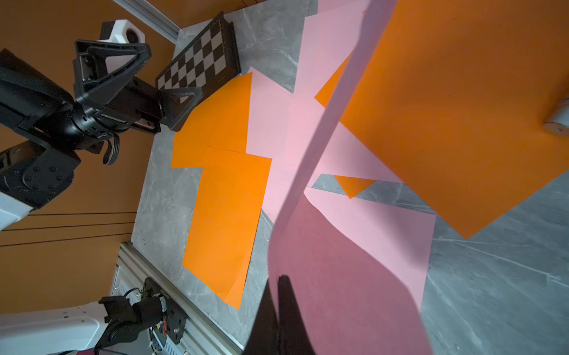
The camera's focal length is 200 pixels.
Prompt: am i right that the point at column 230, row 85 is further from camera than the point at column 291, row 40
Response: Yes.

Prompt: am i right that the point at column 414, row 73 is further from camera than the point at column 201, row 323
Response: No.

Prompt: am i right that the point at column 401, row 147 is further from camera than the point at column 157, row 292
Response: No.

